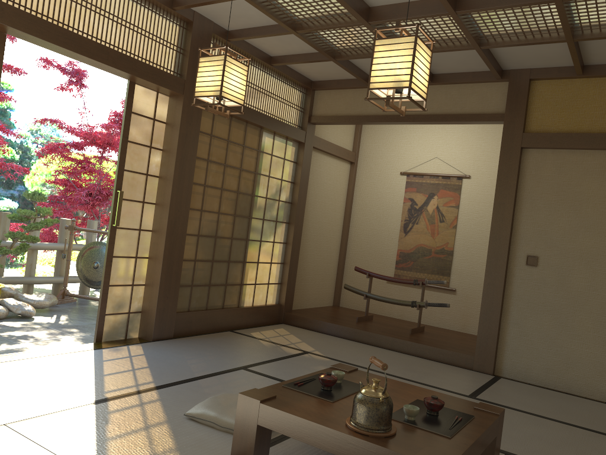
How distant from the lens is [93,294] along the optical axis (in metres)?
8.00

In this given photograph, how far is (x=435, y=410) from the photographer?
8.22ft

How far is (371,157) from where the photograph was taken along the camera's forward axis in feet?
24.7

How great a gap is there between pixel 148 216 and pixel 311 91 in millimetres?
2737

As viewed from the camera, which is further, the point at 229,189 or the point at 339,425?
the point at 229,189

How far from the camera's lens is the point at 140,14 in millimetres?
4357

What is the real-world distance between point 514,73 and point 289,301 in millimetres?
3579

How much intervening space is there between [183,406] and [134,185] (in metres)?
2.18

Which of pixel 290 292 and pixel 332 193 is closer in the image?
pixel 290 292

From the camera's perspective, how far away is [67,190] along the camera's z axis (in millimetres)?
8395

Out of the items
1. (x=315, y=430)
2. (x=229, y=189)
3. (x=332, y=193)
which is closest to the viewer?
(x=315, y=430)

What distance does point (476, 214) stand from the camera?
6.68m

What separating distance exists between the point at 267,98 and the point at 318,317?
105 inches

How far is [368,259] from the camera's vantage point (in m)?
7.43

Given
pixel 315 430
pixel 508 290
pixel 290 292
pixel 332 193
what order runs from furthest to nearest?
pixel 332 193
pixel 290 292
pixel 508 290
pixel 315 430

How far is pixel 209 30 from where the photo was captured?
16.1 ft

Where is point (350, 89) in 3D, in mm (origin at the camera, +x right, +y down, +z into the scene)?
(559, -1643, 6240)

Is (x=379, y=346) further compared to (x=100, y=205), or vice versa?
(x=100, y=205)

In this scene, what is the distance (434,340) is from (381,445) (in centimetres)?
392

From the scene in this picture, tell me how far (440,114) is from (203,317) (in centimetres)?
325

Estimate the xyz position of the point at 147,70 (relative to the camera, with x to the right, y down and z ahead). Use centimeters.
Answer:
(-130, -131, 436)

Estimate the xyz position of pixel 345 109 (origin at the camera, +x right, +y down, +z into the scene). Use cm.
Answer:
(51, -140, 625)

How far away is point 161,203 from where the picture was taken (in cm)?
477
